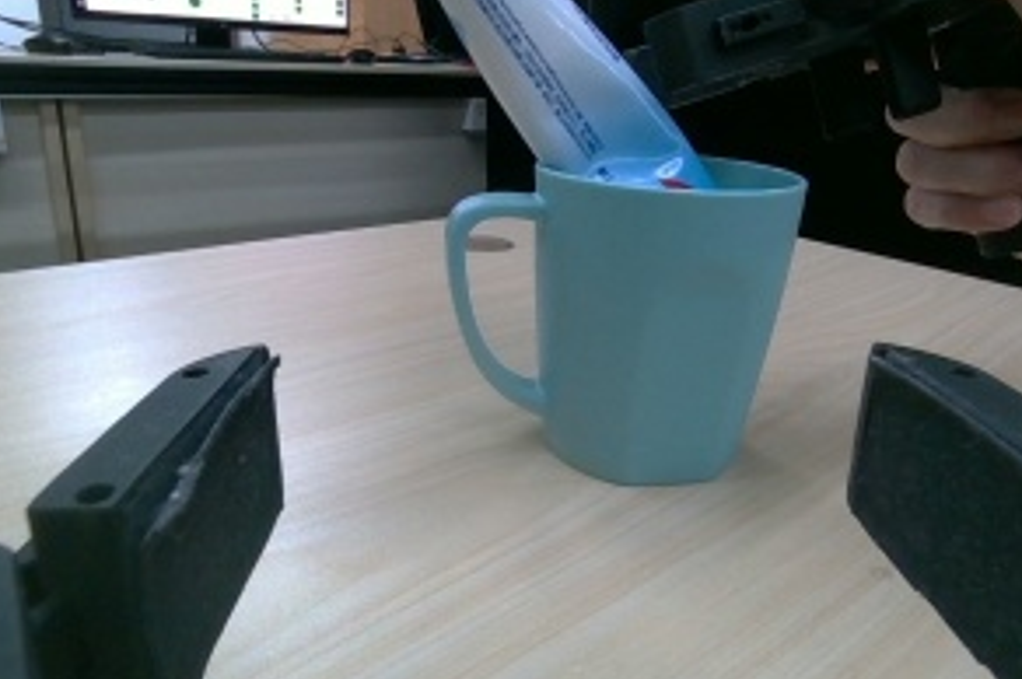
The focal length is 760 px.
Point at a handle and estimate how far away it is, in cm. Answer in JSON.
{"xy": [523, 208], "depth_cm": 24.1}
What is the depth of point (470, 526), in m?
0.230
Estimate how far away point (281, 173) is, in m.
1.578
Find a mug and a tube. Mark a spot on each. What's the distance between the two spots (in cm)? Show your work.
Mug: at (663, 260), depth: about 22.6 cm
Tube: at (596, 124), depth: about 24.5 cm
Gap in the image plane: about 4.9 cm
Depth gap = 24.5 - 22.6 = 1.9 cm
Distance = sqrt(gap in the image plane^2 + depth gap^2) = sqrt(4.9^2 + 1.9^2) = 5.3 cm
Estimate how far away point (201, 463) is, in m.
0.074
